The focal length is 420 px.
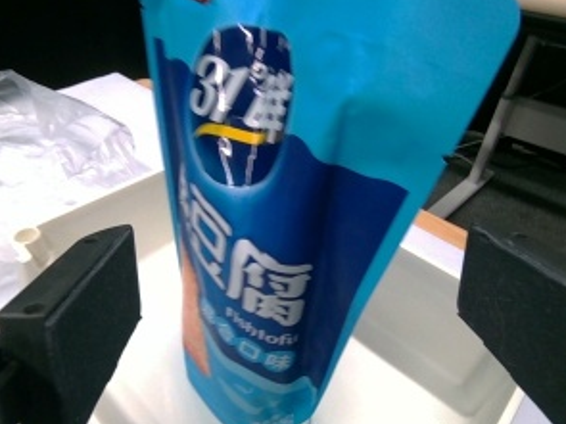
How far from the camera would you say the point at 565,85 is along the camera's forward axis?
1.558 meters

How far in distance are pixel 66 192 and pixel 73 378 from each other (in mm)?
334

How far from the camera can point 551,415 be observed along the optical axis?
73 mm

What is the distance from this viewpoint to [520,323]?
0.260 ft

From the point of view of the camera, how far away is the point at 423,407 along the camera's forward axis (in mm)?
287

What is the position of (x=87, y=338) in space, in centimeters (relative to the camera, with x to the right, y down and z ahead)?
(-3.5, 2.2, 7.2)

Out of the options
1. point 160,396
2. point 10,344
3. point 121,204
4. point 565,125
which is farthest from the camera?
point 565,125

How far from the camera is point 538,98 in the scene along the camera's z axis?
1611 millimetres

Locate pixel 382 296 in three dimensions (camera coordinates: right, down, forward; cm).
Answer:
(7.3, 6.2, 31.0)

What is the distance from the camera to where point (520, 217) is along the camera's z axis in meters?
1.591

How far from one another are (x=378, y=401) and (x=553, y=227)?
1572 mm

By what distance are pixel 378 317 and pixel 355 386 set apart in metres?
0.053

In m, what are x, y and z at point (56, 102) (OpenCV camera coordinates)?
(-0.245, -0.118, 0.439)

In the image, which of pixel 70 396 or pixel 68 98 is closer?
pixel 70 396

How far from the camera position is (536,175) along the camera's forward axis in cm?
182.3

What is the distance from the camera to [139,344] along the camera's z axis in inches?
12.06

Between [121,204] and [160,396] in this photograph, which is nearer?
[160,396]

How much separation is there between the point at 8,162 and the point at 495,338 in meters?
0.530

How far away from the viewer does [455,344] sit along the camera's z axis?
0.286m

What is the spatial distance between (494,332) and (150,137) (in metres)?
0.528

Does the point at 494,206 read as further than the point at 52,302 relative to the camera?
Yes

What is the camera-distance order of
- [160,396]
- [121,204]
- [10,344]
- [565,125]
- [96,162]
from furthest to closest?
[565,125] > [96,162] > [121,204] > [160,396] > [10,344]
